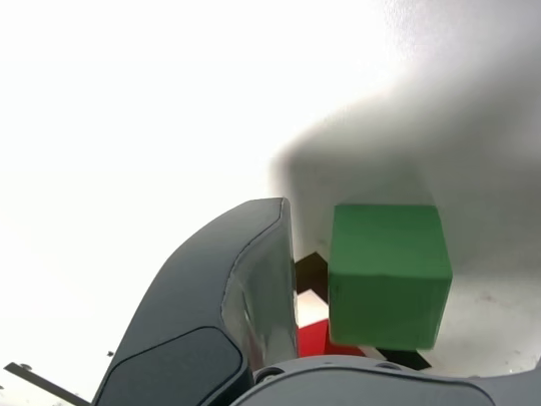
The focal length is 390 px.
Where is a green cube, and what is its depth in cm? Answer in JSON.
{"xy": [391, 273], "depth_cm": 12.7}
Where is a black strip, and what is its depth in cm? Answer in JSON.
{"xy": [17, 370], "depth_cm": 31.0}
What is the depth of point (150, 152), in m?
0.16
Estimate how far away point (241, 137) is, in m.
0.15
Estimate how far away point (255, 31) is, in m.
0.12
